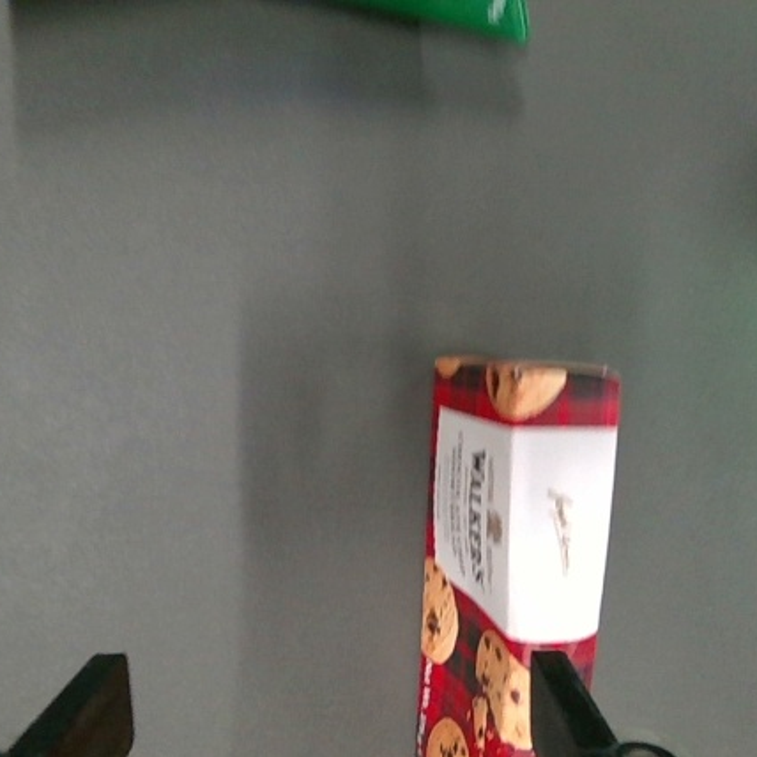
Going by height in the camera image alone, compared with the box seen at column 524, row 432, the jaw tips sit lower.
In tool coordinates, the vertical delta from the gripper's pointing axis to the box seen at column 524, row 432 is 4.2 centimetres up.
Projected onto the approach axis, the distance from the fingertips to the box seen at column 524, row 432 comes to 7.0 centimetres.
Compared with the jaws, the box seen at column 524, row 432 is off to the right.
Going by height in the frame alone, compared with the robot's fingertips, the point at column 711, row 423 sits higher.
